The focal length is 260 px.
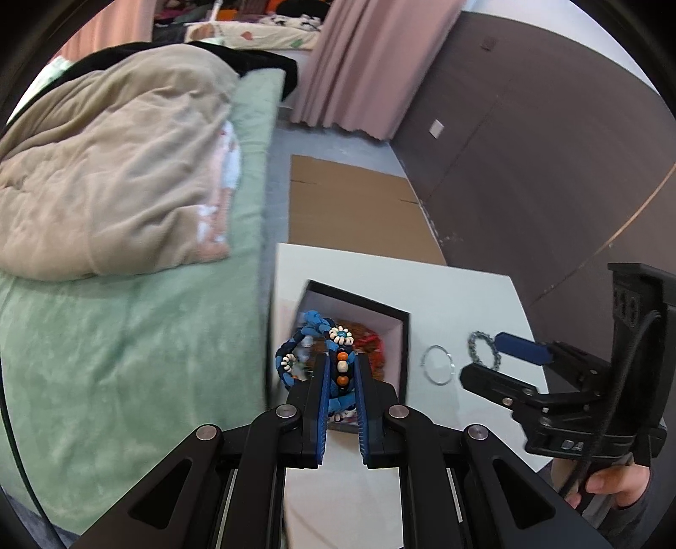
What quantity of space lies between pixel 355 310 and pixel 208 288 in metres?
0.157

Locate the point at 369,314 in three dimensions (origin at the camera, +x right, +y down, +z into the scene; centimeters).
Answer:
(2.8, 2.0, 25.1)

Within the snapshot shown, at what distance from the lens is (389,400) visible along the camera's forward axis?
0.083 m

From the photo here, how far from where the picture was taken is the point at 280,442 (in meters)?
0.063

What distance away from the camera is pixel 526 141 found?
630mm

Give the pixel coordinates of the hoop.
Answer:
[437, 365]

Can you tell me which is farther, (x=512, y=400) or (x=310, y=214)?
(x=310, y=214)

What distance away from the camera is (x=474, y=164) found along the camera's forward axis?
2.954 feet

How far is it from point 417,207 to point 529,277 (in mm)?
724

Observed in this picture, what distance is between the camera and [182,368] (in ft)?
0.662

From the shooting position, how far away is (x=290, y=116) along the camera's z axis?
1.264 m

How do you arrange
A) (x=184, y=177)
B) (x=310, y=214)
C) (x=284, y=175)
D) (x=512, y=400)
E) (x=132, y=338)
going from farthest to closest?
(x=284, y=175) → (x=310, y=214) → (x=184, y=177) → (x=132, y=338) → (x=512, y=400)

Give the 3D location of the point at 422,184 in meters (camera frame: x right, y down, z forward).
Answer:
(0.441, -0.584, 1.265)

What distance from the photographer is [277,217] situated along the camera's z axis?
0.928 meters

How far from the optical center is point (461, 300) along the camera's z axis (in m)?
0.362

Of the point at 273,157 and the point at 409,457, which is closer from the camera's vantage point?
the point at 409,457

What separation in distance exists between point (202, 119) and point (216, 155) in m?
0.106

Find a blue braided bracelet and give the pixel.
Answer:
[315, 334]

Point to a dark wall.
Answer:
[528,148]

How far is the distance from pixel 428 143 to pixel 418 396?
136.8cm

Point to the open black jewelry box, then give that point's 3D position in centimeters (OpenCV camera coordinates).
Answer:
[359,297], at (1.8, 0.4, 23.9)
